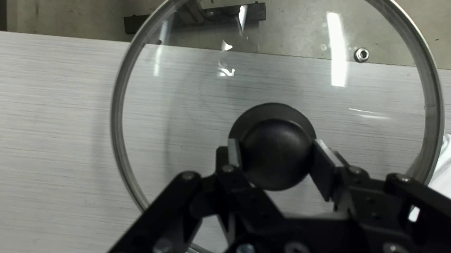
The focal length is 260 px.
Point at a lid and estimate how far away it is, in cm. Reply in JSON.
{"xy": [224, 56], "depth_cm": 28.9}
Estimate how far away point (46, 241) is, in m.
0.323
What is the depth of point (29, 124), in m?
0.307
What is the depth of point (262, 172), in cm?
15.4
